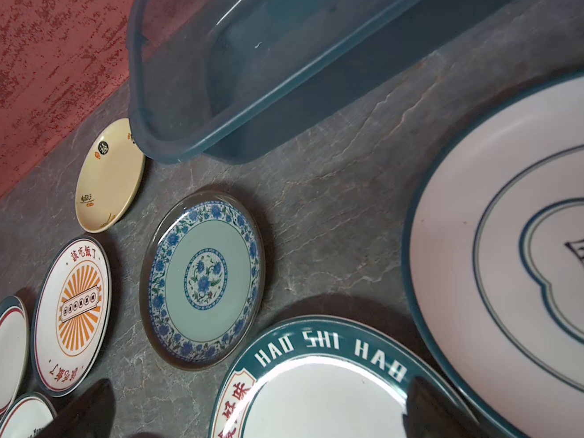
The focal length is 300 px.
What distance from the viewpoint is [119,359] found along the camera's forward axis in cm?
30.1

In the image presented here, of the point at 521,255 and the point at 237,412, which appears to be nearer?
the point at 521,255

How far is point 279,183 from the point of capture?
0.865 ft

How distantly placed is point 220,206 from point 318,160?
0.320 feet

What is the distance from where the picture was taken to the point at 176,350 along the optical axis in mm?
255

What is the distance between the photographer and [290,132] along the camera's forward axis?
256 mm

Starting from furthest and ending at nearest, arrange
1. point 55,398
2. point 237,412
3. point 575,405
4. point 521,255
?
1. point 55,398
2. point 237,412
3. point 521,255
4. point 575,405

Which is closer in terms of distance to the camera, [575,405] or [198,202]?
[575,405]

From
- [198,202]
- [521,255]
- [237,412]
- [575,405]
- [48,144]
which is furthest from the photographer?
[48,144]

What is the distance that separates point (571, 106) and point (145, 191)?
37.3 cm

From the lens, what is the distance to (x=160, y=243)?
0.971 ft

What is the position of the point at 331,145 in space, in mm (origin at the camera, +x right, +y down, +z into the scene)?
(30, -56, 251)

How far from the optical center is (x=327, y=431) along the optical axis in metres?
0.192

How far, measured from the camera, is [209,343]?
0.815ft

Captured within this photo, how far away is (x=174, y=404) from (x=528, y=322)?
0.877ft

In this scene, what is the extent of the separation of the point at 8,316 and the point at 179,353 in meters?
0.411

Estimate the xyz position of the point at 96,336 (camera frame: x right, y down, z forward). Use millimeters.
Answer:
(-227, 128, 314)

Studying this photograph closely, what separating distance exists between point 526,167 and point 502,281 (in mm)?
61

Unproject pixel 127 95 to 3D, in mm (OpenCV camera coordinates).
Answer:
(-257, -180, 437)

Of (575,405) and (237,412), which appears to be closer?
(575,405)

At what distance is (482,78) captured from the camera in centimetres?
21.4

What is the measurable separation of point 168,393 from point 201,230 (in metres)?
0.147

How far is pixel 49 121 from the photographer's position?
0.515 metres
